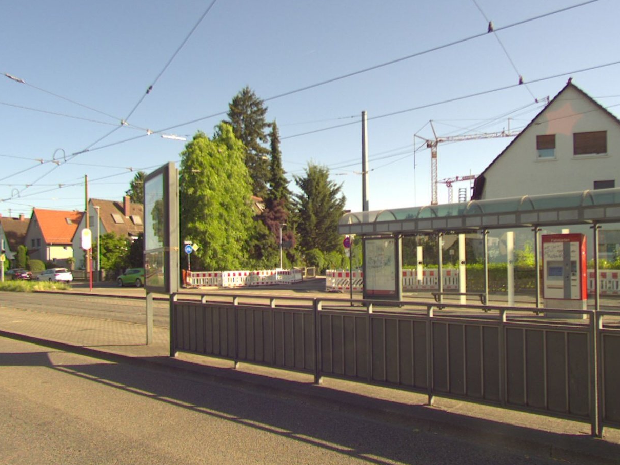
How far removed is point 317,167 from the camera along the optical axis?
197 feet

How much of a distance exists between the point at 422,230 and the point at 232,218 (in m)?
28.1

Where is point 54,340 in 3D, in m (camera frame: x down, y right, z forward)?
(2.02, -4.93, 9.81)

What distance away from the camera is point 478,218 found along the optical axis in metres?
12.9

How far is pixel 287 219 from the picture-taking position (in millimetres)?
48772

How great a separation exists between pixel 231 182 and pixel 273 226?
5208 mm

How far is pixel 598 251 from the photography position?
485 inches

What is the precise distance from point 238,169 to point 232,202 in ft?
12.0

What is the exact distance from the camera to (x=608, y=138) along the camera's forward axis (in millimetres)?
29076

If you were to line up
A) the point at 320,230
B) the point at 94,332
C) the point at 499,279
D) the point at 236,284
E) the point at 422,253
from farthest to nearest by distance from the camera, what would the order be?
1. the point at 320,230
2. the point at 236,284
3. the point at 499,279
4. the point at 422,253
5. the point at 94,332

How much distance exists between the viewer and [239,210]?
139 feet

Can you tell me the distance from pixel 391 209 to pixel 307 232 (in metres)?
42.4

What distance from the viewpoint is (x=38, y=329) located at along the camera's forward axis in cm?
1146

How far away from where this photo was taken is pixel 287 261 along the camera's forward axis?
4734 cm

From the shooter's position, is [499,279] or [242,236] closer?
[499,279]

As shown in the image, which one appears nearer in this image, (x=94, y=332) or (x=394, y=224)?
(x=94, y=332)

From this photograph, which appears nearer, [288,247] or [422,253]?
[422,253]

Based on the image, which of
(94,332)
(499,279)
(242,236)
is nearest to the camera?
(94,332)

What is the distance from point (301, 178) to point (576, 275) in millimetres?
47490

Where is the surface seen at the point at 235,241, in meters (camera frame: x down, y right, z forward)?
(0.68, -6.03, 41.55)

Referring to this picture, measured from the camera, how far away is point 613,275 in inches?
801

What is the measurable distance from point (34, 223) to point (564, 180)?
71.1 m

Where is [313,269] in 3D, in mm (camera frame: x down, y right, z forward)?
(3701, 322, 51571)
